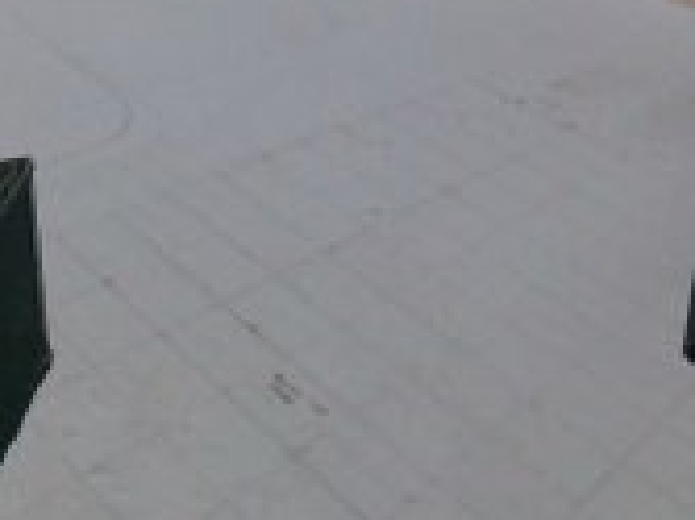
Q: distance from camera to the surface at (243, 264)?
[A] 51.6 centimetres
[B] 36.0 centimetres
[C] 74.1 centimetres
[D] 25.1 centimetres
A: [D] 25.1 centimetres
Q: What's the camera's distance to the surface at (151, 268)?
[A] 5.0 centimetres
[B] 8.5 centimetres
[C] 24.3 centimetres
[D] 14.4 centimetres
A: [C] 24.3 centimetres
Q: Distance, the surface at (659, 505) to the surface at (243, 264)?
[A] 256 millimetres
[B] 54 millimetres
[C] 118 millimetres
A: [C] 118 millimetres
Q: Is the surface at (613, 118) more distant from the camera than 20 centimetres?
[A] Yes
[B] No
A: [A] Yes
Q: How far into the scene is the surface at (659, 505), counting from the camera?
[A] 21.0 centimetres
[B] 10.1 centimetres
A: [A] 21.0 centimetres
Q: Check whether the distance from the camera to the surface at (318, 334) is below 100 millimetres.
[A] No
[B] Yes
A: [A] No
